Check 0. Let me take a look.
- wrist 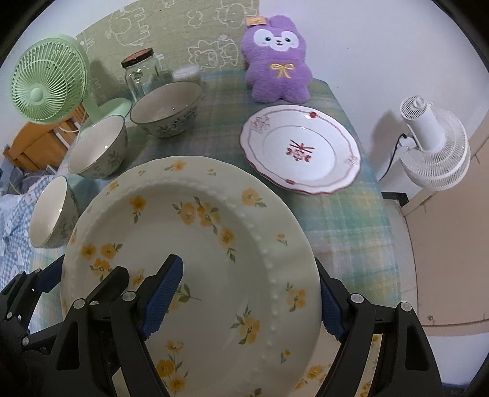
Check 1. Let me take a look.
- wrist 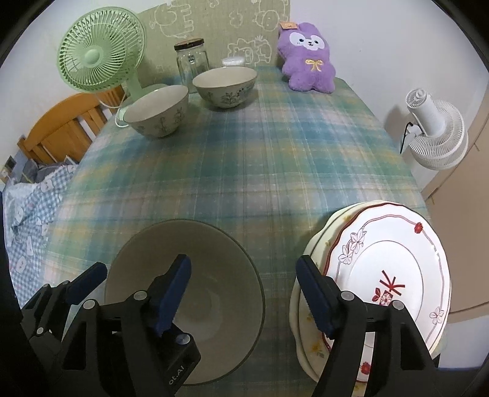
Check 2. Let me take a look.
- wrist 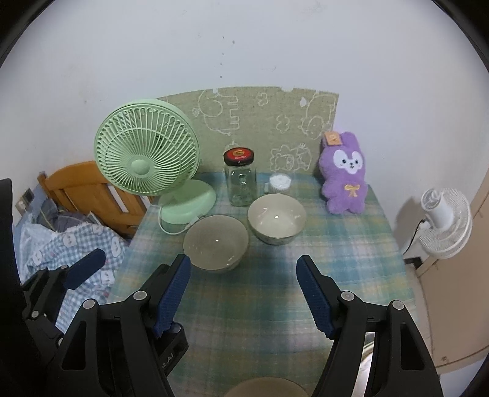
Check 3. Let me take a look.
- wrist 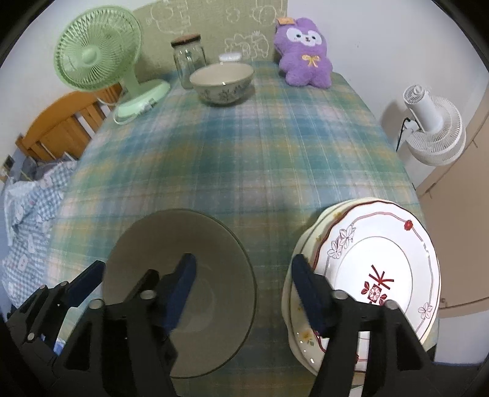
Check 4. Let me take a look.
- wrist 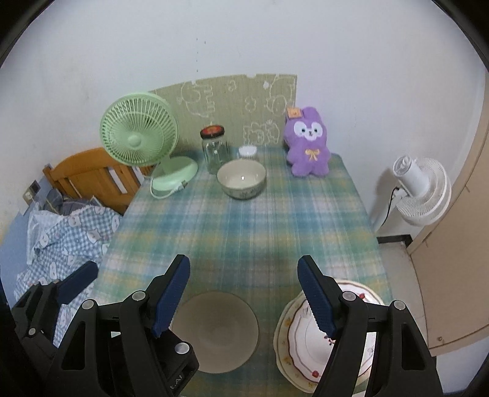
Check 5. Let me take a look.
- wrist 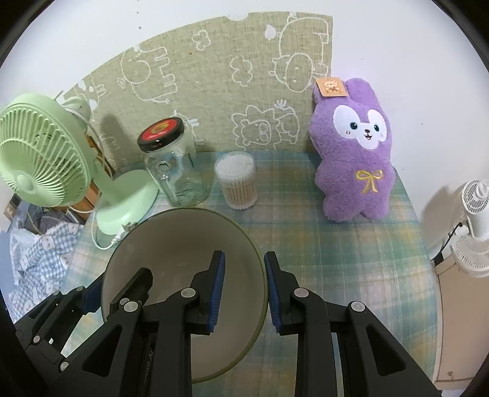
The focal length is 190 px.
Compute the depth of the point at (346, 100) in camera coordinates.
20.1 cm
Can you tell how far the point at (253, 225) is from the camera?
27.9 cm
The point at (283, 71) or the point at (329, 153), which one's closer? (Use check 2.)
The point at (283, 71)
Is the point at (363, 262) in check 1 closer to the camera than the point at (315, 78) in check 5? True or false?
True
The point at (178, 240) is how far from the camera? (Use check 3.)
13.9 cm
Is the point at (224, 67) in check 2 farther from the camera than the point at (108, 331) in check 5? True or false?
True
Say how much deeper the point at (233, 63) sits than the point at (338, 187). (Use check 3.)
7.4 cm
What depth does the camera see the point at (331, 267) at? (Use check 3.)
14.9 cm
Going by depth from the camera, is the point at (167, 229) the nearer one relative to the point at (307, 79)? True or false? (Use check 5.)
True
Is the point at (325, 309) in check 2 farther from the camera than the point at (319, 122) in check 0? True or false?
False
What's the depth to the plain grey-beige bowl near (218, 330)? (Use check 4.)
24.2 cm
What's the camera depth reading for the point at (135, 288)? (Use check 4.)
34.9 cm
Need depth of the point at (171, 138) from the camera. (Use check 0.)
29.8 cm
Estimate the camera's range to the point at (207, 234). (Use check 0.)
12.8 cm
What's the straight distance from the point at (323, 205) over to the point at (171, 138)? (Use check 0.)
26.8 cm
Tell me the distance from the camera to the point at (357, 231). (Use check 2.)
41.4 cm
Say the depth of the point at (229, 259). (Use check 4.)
38.7 cm
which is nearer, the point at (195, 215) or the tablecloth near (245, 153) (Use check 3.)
The point at (195, 215)
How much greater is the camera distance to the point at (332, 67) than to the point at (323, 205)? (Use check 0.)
12.1 cm
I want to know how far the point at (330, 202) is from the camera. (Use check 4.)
46.6 cm
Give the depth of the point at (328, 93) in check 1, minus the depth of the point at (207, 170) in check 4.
-23.7 cm
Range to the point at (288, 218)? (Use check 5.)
27.6 cm
